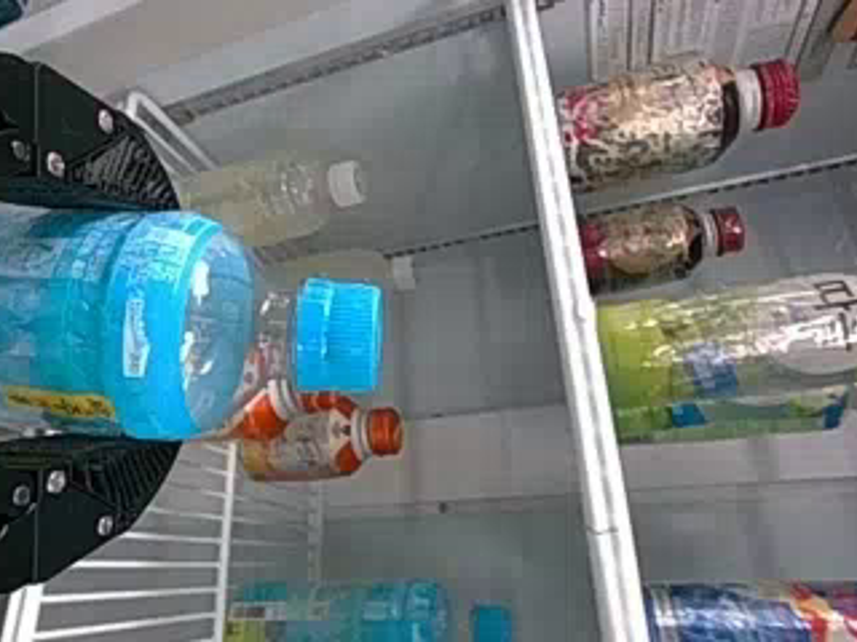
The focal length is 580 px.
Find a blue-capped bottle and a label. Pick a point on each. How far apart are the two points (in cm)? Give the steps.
Blue-capped bottle: pixel (100, 322), depth ≈ 14.0 cm
Label: pixel (68, 405), depth ≈ 14.5 cm
Difference in the image plane ≈ 2.3 cm
Depth difference = 14.5 - 14.0 = 0.5 cm
Total distance = √(difference in the image plane² + depth difference²) = √(2.3² + 0.5²) = 2.4 cm
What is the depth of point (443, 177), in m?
0.543
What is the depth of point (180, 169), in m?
0.480
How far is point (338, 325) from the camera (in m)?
0.159
